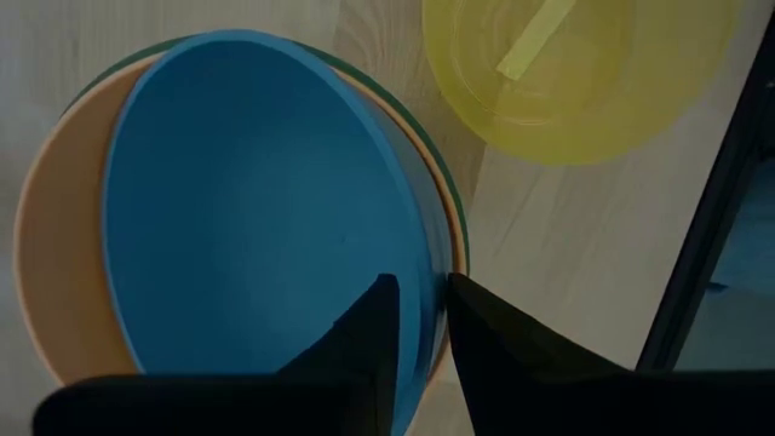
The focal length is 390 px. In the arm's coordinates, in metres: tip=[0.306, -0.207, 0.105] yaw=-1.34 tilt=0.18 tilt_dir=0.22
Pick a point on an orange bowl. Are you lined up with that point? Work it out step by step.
Orange bowl: pixel (55, 253)
Going straight down, the gripper lands at: (426, 290)
Offset right in the image ≈ -0.142 m
Offset up in the image ≈ 0.000 m
Image right, in the arm's axes = (cos(yaw), sin(yaw)) = (cos(-1.34), sin(-1.34)) = (0.229, -0.973)
Image up, in the arm's axes = (-sin(yaw), cos(yaw)) = (0.973, 0.229)
Move = offset right * image right + offset up * image up = -0.142 * (0.229, -0.973) + 0.000 * (0.973, 0.229) = (-0.033, 0.138) m
New position = tip + move = (0.306, -0.207) + (-0.033, 0.138) = (0.273, -0.069) m
Distance to move = sqrt((-0.033)^2 + 0.138^2) = 0.142 m
Lined up (within 0.02 m)? 0.142 >= 0.02, so no
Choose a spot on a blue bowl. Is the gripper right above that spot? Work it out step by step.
Blue bowl: pixel (253, 193)
Going straight down, the gripper lands at: (426, 290)
Offset right in the image ≈ -0.065 m
Offset up in the image ≈ 0.022 m
Image right, in the arm's axes = (cos(yaw), sin(yaw)) = (cos(-1.34), sin(-1.34)) = (0.229, -0.973)
Image up, in the arm's axes = (-sin(yaw), cos(yaw)) = (0.973, 0.229)
Move = offset right * image right + offset up * image up = -0.065 * (0.229, -0.973) + 0.022 * (0.973, 0.229) = (0.007, 0.068) m
New position = tip + move = (0.306, -0.207) + (0.007, 0.068) = (0.313, -0.139) m
Distance to move = sqrt(0.007^2 + 0.068^2) = 0.068 m
Lined up (within 0.02 m)? 0.068 >= 0.02, so no
